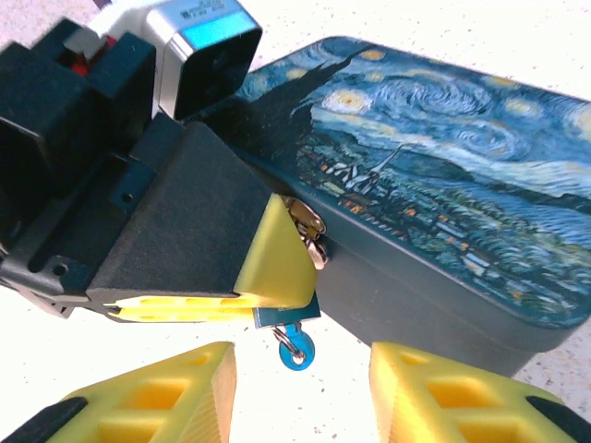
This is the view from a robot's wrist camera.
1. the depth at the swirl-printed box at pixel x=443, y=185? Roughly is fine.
The swirl-printed box at pixel x=443, y=185 is at a depth of 13cm.
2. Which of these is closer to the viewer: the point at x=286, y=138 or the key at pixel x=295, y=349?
Comparing the point at x=286, y=138 and the key at pixel x=295, y=349, the smaller distance from the camera belongs to the key at pixel x=295, y=349.
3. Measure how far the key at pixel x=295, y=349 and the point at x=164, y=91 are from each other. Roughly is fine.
The distance from the key at pixel x=295, y=349 to the point at x=164, y=91 is 11cm.
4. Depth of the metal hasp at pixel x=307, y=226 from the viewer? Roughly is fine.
The metal hasp at pixel x=307, y=226 is at a depth of 14cm.
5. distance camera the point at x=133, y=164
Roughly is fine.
The distance between the camera and the point at x=133, y=164 comes out to 11cm.
